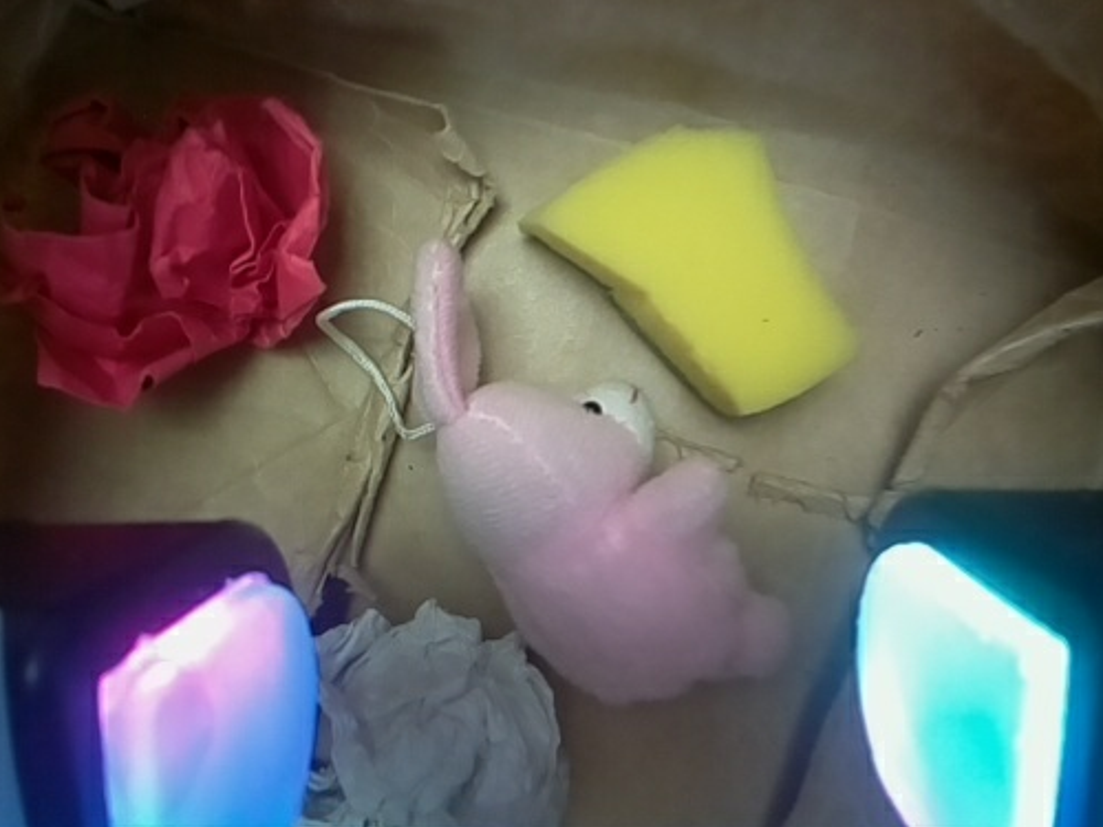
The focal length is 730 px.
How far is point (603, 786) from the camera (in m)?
0.152
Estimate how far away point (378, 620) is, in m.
0.140
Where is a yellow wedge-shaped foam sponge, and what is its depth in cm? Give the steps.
Location: (676, 223)
Opposite edges: (625, 158), (780, 402)
Span in pixels = sqrt((780 - 625)^2 + (402 - 158)^2) = 289 px
True span ≈ 5.3 cm
Depth = focal length * true span / span in pixels = 730 * 5.3 / 289 = 13.4 cm
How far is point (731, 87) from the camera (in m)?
0.161
